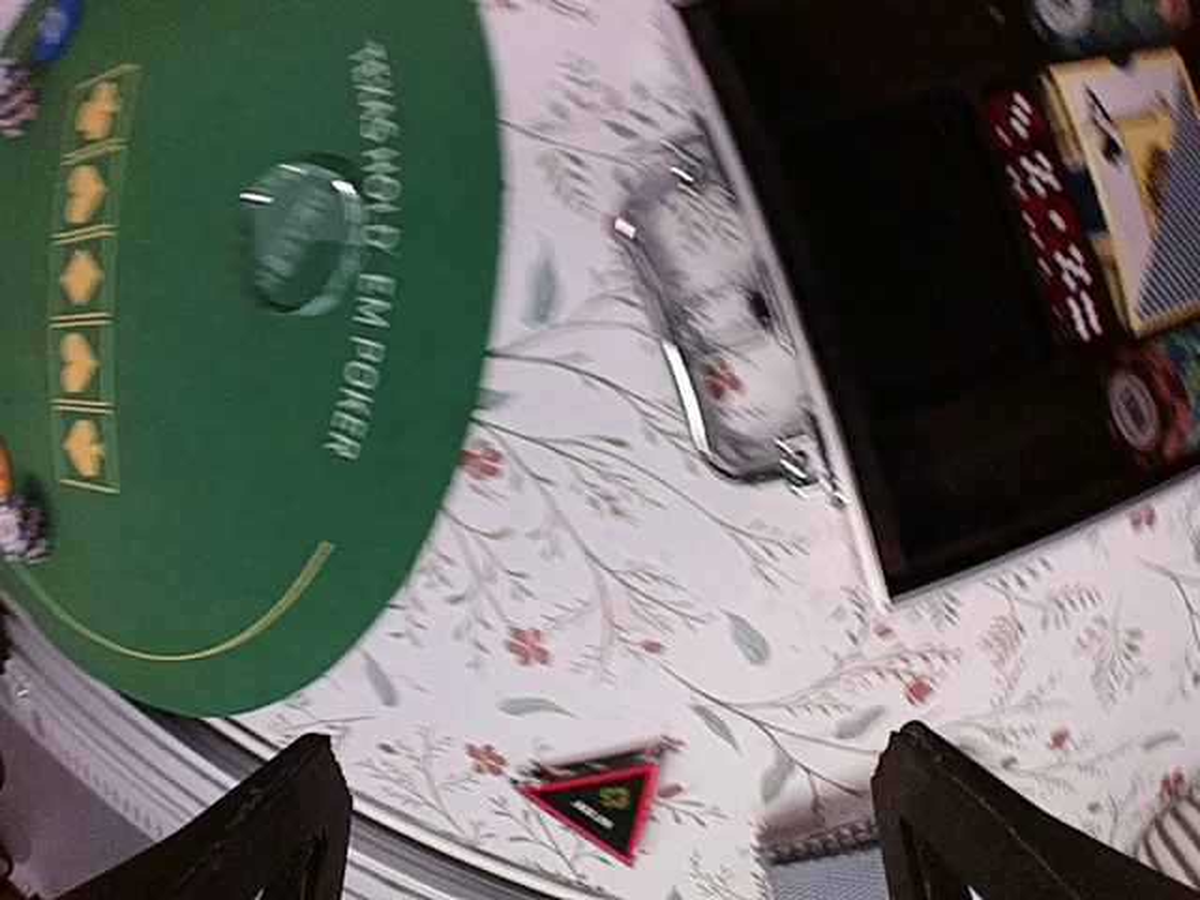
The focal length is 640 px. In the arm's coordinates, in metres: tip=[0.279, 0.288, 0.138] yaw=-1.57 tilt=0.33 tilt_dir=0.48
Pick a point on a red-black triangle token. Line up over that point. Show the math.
Red-black triangle token: pixel (606, 807)
Spot straight below the gripper: (668, 540)
Offset right in the picture ≈ -0.023 m
Offset up in the picture ≈ -0.114 m
Picture right, in the arm's axes = (cos(yaw), sin(yaw)) = (cos(-1.57), sin(-1.57)) = (0.001, -1.000)
Picture up, in the arm's axes = (-sin(yaw), cos(yaw)) = (1.000, 0.001)
Move = offset right × picture right + offset up × picture up = -0.023 × (0.001, -1.000) + (-0.114) × (1.000, 0.001) = (-0.114, 0.023) m
New position = tip + move = (0.279, 0.288) + (-0.114, 0.023) = (0.165, 0.311) m
Length of the move = √((-0.114)² + 0.023²) = 0.116 m
Lined up already (within 0.02 m)? 0.116 ≥ 0.02, so no
